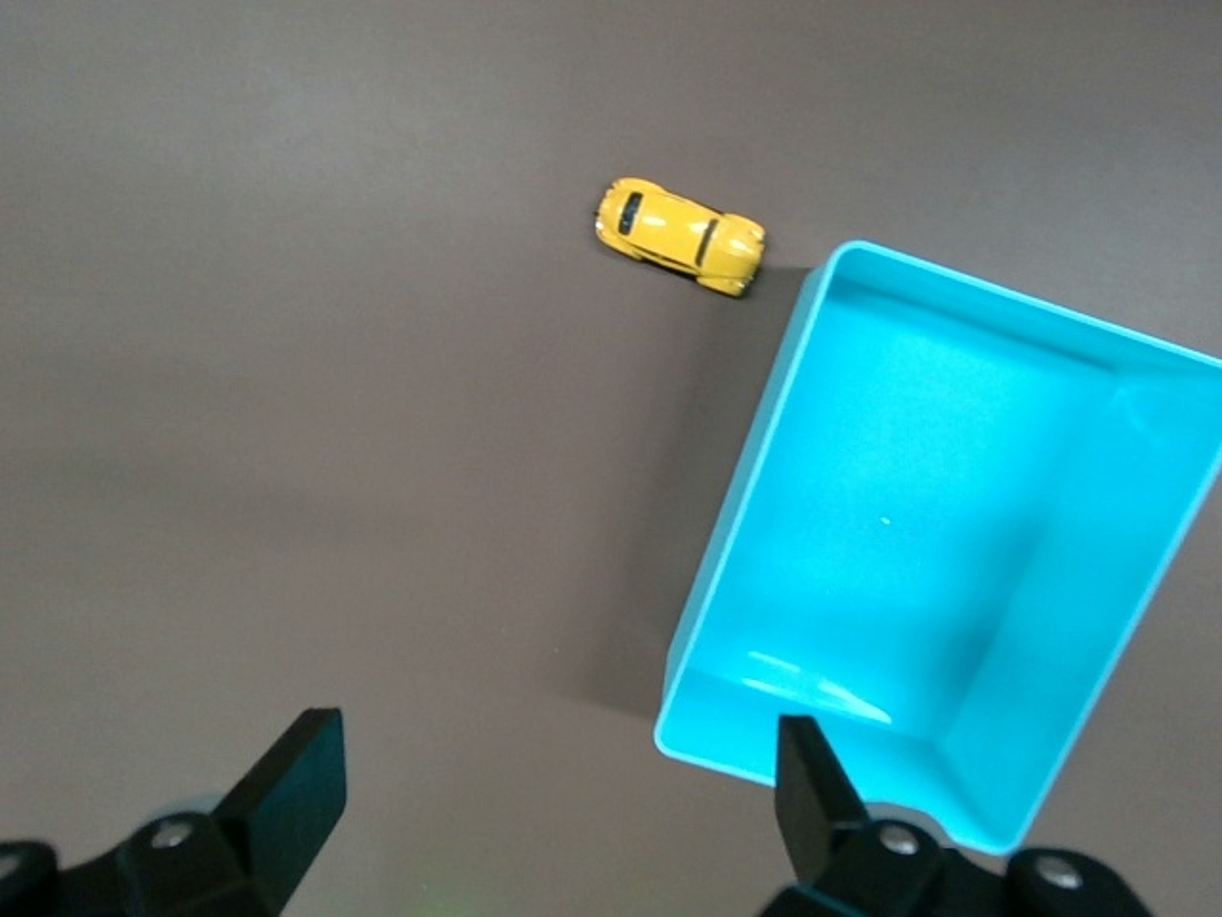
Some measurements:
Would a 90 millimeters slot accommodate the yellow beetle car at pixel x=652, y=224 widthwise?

yes

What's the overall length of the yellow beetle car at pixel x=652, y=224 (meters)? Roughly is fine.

Around 0.11 meters long.

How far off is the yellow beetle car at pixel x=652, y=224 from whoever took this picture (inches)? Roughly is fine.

Depth: 18 inches.

